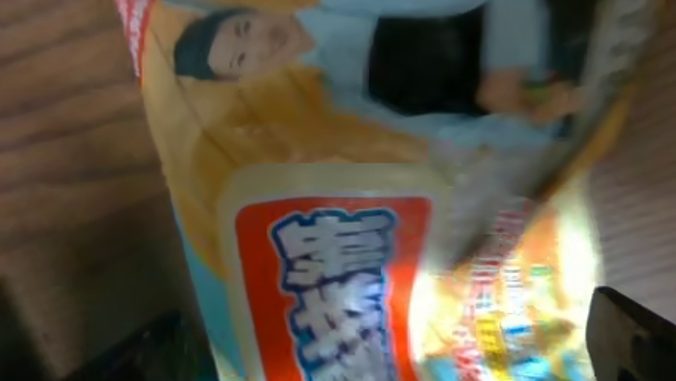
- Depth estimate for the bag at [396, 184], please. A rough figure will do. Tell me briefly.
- The distance from the camera to the bag at [396, 184] is 0.09 m.
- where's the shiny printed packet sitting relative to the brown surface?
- The packet is on top of the brown surface.
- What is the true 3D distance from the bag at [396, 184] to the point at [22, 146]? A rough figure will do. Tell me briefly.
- Measured point to point, the bag at [396, 184] and the point at [22, 146] are 0.15 m apart.
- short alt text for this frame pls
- Blurry close-up of a colorful snack-style packet
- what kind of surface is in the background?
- Brown, wood-like surface with grain lines
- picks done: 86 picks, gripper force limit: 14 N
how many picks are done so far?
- 86 picks
